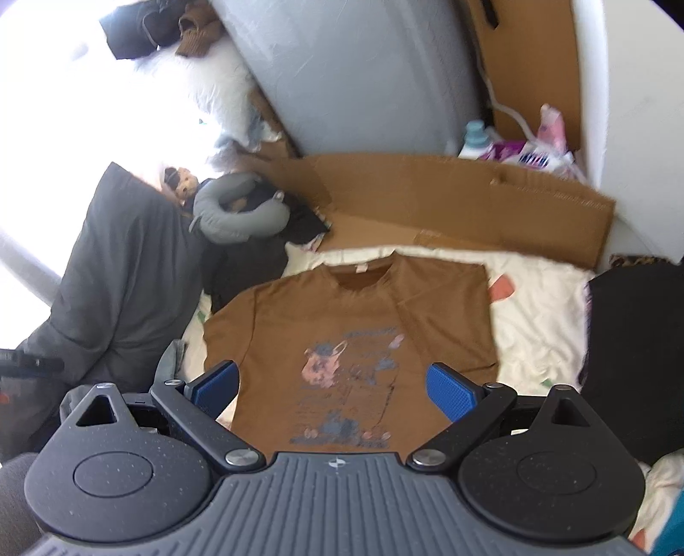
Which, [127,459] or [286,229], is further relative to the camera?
[286,229]

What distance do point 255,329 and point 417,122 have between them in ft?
2.05

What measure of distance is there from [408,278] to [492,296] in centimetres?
19.1

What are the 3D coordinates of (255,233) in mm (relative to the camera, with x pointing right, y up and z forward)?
(-236, 152, 842)

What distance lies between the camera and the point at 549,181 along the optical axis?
1.530ft

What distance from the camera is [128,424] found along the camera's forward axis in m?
0.06

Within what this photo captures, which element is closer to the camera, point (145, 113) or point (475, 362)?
point (475, 362)

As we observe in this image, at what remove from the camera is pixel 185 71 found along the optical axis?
0.64 metres

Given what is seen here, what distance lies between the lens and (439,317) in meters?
0.62

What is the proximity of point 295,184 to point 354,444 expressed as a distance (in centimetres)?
76.3

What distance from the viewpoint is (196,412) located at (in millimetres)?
73

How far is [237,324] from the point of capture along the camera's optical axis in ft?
2.66

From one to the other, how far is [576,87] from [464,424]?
2.791 ft

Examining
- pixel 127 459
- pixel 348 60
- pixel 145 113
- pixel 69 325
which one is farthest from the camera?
pixel 145 113

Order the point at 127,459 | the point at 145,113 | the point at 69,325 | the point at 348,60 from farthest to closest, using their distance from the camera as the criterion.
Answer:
the point at 145,113 → the point at 69,325 → the point at 348,60 → the point at 127,459

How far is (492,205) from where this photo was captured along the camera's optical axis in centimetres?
58.4

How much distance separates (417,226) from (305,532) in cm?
82.6

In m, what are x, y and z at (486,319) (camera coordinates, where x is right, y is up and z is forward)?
(0.287, -0.061, 0.576)

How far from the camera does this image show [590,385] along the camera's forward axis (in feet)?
1.21

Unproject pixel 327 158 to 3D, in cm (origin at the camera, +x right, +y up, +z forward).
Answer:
(-3.5, 34.3, 78.9)

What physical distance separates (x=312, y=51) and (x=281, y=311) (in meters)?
0.63

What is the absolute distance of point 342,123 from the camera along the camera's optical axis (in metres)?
0.70

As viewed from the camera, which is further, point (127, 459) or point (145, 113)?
point (145, 113)
